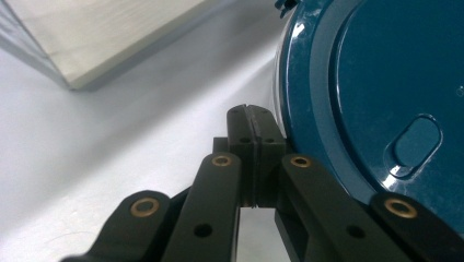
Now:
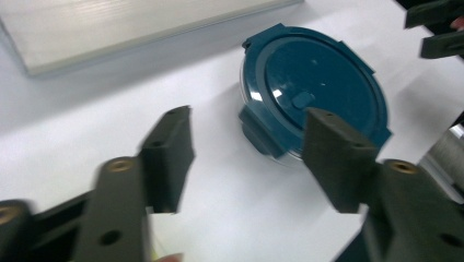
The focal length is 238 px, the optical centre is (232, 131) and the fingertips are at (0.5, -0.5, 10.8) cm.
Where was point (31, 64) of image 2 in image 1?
[70, 75]
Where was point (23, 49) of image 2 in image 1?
[51, 49]
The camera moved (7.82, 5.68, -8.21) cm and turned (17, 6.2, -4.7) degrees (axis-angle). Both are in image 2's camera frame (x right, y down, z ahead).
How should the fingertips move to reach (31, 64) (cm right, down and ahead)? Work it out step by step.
In image 1: (70, 75)
Lens distortion: small
Corrected for the turn = (70, 75) rotated by (-17, -6.2, 4.7) degrees = (38, 130)
Shift in y = 130 - 64 = 66 px
Pixels from centre = 130 - 131 = -1 px
Depth = (focal length × move down - pixels from centre × move ahead) / shift = (238 × 5.68 - (-1) × (-8.21)) / 66 = (1351.84 - 8.21) / 66 = 1343.63 / 66 = 20.4 cm
Right of the camera ≈ -17.4 cm
Down from the camera ≈ -5.7 cm
From the fingertips = (right, down, depth) - fingertips = (-17.4, -5.7, 20.4) - (0.5, -0.5, 10.8) = (-17.9, -5.2, 9.6) cm
Between the fingers? no
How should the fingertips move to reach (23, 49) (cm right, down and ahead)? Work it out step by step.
In image 1: (51, 49)
Lens distortion: small
Corrected for the turn = (51, 49) rotated by (-17, -6.2, 4.7) degrees = (26, 103)
Shift in y = 103 - 49 = 54 px
Pixels from centre = 103 - 131 = -28 px
Depth = (focal length × move down - pixels from centre × move ahead) / shift = (238 × 5.68 - (-28) × (-8.21)) / 54 = (1351.84 - 229.88) / 54 = 1121.96 / 54 = 20.8 cm
Right of the camera = (x - centre x) × depth / focal length = (23 - 232) × 20.8 / 238 = -18.3 cm
Down from the camera = (y - centre y) × depth / focal length = (49 - 131) × 20.8 / 238 = -7.2 cm
From the fingertips = (right, down, depth) - fingertips = (-18.3, -7.2, 20.8) - (0.5, -0.5, 10.8) = (-18.8, -6.7, 10.0) cm
Between the fingers? no
